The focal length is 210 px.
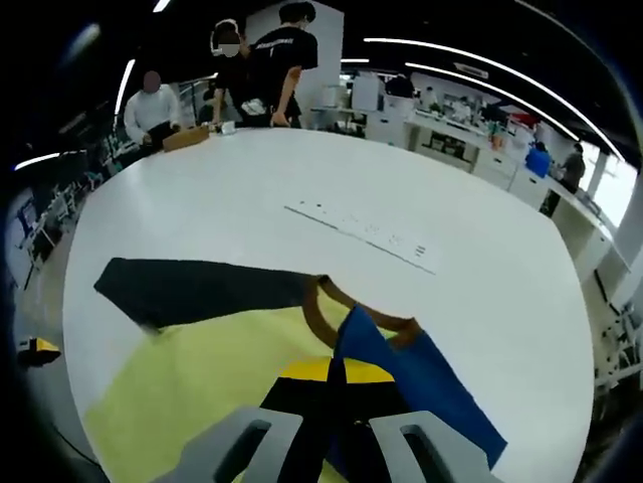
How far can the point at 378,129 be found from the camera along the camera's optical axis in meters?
1.841

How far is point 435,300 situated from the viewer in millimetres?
253

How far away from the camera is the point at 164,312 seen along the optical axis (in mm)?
212

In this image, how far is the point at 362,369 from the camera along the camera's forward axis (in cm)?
9.7

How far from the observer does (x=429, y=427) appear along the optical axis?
0.160 feet

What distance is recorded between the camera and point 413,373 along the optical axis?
7.08 inches

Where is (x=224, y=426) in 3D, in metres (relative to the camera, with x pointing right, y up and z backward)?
(-0.034, -0.054, -0.046)

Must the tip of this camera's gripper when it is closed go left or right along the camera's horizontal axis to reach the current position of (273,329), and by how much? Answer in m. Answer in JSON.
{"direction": "left", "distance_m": 0.074}

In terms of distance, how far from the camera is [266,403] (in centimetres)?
6.5

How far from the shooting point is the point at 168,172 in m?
0.591

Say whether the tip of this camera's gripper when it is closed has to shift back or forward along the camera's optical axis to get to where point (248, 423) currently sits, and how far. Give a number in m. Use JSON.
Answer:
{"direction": "back", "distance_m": 0.077}

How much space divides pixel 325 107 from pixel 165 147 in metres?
1.795

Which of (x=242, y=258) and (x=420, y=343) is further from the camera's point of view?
(x=242, y=258)

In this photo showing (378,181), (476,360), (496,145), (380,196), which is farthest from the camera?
(496,145)

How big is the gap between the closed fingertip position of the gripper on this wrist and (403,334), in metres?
0.110

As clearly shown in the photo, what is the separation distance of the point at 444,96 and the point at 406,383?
19.362 ft

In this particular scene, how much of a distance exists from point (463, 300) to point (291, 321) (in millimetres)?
229

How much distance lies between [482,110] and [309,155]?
5.411 metres

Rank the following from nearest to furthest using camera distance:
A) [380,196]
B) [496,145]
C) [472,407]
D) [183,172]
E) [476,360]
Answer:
[472,407] < [476,360] < [380,196] < [183,172] < [496,145]

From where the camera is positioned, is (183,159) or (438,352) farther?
(183,159)

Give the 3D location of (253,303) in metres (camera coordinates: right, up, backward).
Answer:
(-0.093, -0.053, -0.238)

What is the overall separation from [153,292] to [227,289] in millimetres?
132

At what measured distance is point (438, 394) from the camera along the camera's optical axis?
16.2cm

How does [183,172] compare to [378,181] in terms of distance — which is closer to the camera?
[378,181]

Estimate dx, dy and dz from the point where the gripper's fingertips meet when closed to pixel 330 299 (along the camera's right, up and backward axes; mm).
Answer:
(-13, 8, -116)

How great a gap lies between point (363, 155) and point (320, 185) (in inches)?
10.90

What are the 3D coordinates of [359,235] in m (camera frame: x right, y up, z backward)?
(0.044, 0.036, -0.337)
